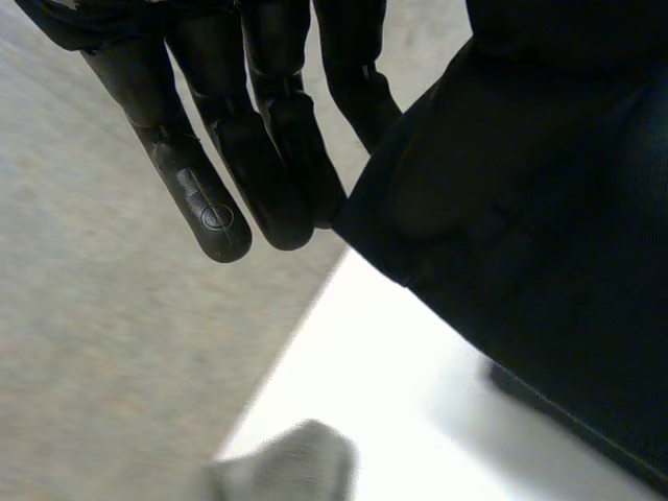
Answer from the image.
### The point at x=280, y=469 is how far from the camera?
The depth is 28.5 cm.

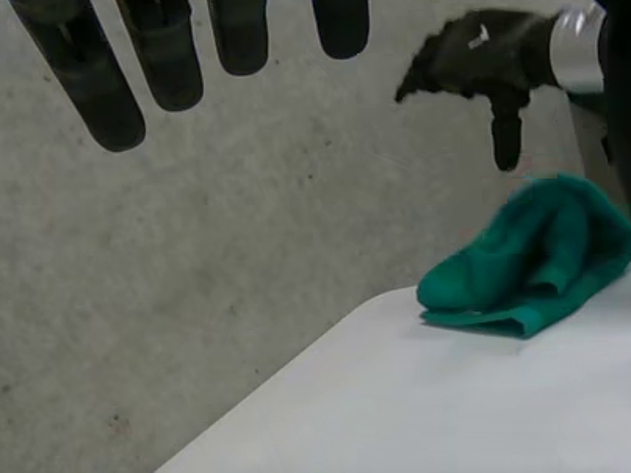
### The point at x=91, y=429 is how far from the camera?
The depth is 67.0 cm.

